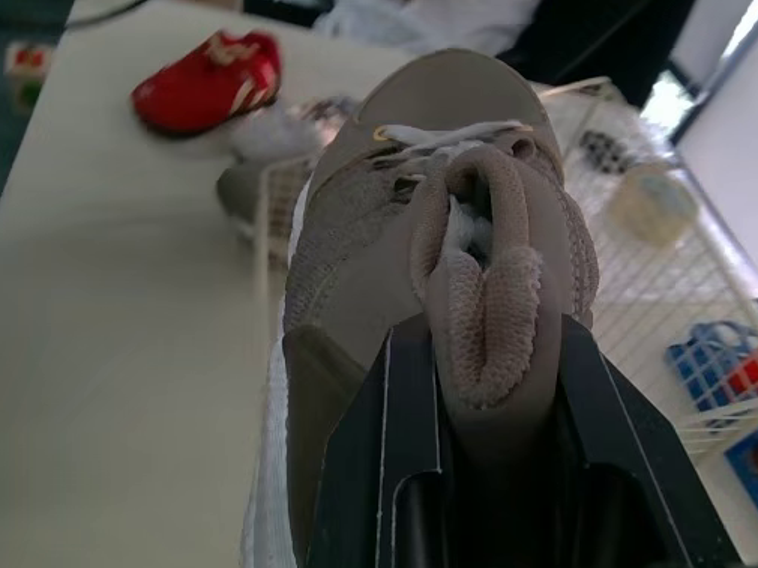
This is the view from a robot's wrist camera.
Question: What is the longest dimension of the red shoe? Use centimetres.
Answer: About 15.4 cm

